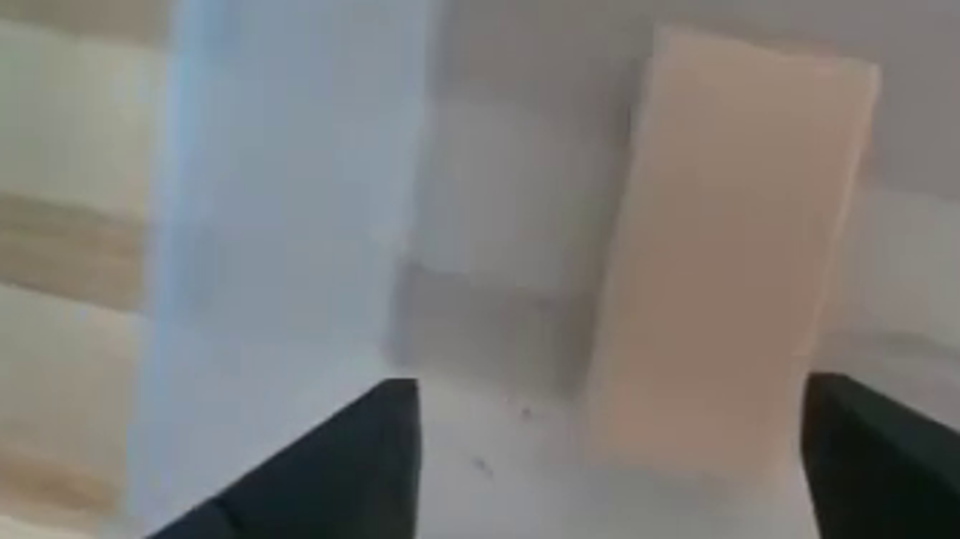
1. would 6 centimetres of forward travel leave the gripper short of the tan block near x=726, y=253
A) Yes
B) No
B) No
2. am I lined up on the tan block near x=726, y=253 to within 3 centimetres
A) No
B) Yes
B) Yes
